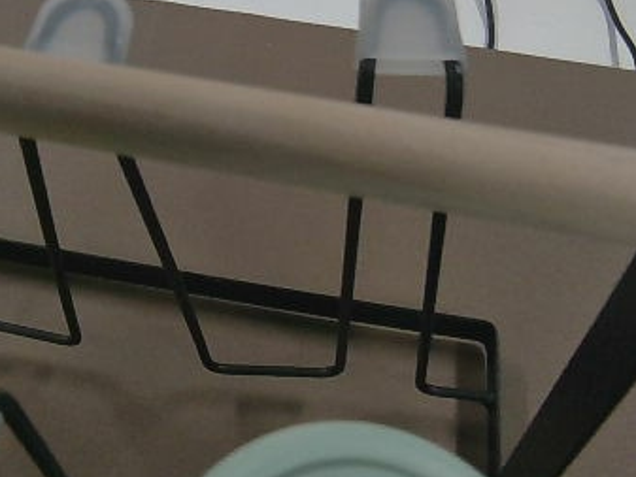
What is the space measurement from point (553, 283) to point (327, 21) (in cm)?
27.9

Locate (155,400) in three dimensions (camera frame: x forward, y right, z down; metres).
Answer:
(0.292, -0.054, 0.054)

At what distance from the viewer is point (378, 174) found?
0.128 m

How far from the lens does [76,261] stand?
1.025 feet

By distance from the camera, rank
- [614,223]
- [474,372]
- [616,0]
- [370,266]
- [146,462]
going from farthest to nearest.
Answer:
1. [616,0]
2. [370,266]
3. [474,372]
4. [146,462]
5. [614,223]

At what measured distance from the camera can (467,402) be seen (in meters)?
0.298

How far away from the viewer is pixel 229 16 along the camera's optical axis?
0.396 meters

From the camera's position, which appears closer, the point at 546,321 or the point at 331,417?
the point at 331,417

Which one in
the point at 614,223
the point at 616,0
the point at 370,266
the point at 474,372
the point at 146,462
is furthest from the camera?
the point at 616,0

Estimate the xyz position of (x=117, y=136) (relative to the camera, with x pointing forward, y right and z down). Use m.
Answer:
(0.131, -0.031, -0.016)

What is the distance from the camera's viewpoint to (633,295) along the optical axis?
5.95 inches

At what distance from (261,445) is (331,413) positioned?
170 mm

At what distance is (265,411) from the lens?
0.292 meters

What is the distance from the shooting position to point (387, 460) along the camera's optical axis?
0.404ft

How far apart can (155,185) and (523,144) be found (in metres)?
0.232

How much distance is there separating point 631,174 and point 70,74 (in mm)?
83

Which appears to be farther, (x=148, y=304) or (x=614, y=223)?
(x=148, y=304)

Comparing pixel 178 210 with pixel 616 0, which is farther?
pixel 616 0

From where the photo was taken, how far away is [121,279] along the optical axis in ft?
1.036

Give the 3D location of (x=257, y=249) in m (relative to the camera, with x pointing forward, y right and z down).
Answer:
(0.327, -0.023, 0.004)

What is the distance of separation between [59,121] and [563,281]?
0.236 metres

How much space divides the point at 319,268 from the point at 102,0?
17.1cm

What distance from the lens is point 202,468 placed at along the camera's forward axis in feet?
0.919
